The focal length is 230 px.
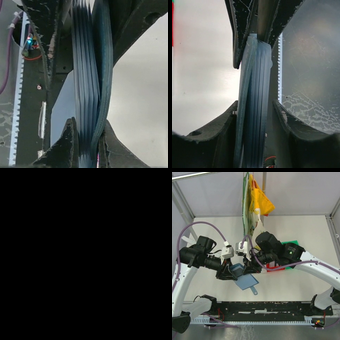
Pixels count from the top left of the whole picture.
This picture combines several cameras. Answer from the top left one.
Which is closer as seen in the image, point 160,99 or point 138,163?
point 138,163

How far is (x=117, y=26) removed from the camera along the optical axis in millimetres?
129

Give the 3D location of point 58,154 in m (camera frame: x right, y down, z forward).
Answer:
(-0.010, 0.027, 0.087)

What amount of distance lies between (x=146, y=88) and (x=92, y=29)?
32.8 cm

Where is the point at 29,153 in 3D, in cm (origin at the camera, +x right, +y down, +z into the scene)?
(-10.6, 13.4, 44.4)

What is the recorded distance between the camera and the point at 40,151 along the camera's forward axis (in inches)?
17.42

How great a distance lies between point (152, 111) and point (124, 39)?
325mm

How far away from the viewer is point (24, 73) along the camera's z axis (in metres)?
0.482

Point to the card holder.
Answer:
(89, 70)

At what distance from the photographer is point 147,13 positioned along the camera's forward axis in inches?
4.45

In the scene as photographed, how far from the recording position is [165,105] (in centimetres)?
42.5

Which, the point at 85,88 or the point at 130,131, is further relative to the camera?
the point at 130,131

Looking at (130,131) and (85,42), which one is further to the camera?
(130,131)

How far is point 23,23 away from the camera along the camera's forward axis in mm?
511

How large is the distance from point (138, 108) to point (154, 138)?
6.2 centimetres

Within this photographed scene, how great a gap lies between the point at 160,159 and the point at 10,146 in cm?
28.9

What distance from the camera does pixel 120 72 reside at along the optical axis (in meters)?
0.453

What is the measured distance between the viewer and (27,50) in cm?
48.5
